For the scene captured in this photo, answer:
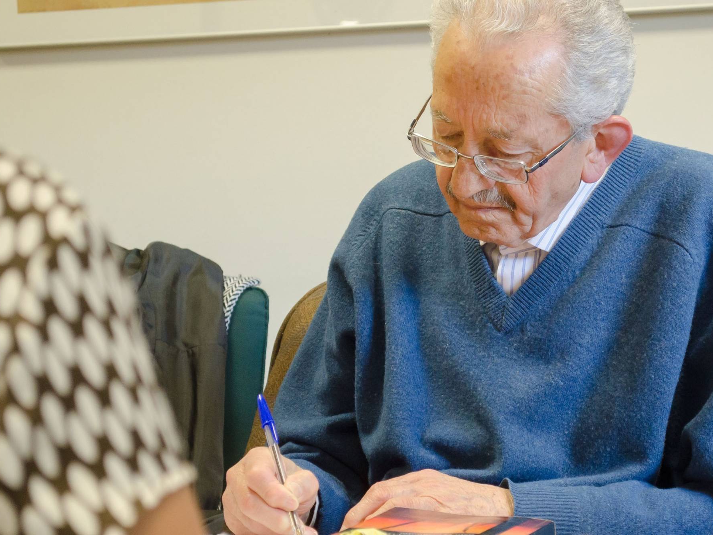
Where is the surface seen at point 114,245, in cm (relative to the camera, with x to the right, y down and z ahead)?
(-55, -5, 177)

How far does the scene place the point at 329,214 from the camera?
1.90 m

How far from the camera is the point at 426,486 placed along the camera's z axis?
1.01m

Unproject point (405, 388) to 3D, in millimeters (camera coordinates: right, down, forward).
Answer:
(72, 178, 1143)

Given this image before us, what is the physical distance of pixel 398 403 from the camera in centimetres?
114

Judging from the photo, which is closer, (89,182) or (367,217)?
(367,217)

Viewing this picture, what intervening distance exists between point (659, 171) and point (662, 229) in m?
0.09

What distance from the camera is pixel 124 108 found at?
6.57 feet

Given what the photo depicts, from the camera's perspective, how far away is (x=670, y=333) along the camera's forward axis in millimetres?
1016

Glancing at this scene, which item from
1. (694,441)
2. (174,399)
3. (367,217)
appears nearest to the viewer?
(694,441)

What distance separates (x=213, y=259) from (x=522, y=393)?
1.14 m

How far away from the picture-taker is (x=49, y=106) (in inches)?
81.1

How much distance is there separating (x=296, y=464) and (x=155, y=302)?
22.0 inches

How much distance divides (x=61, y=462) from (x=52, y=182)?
0.14m

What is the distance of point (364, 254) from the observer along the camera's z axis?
4.06 ft

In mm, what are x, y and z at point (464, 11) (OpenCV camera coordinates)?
(140, -331, 1005)

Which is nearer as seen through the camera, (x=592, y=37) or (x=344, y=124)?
(x=592, y=37)

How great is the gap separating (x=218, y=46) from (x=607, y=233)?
1172 mm

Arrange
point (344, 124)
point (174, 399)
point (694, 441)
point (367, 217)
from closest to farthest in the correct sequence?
1. point (694, 441)
2. point (367, 217)
3. point (174, 399)
4. point (344, 124)

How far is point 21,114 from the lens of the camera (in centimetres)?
208

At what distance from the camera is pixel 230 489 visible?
3.40ft

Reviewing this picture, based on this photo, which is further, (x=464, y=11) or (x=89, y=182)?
(x=89, y=182)

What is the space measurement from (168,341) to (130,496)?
3.97ft
